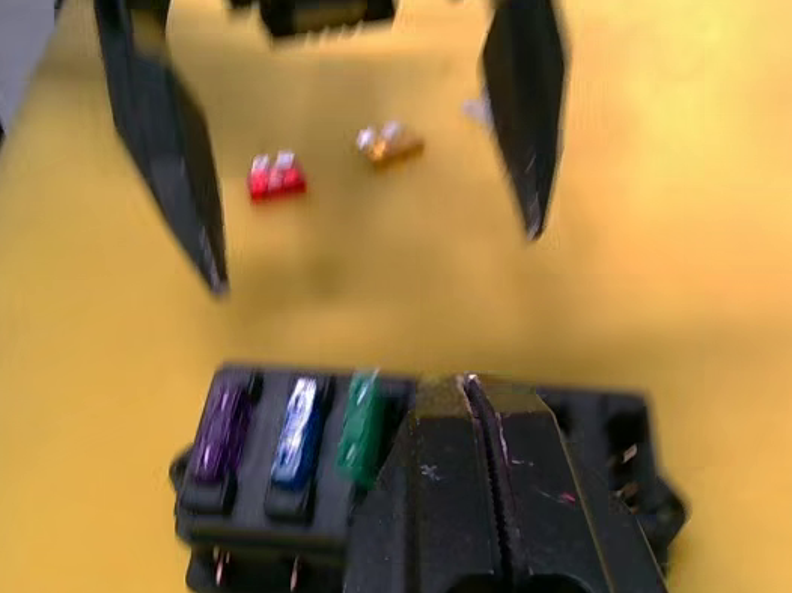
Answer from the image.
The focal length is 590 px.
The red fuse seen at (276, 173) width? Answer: Roughly 1.8 cm.
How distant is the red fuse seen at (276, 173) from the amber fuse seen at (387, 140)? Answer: Roughly 4.1 cm.
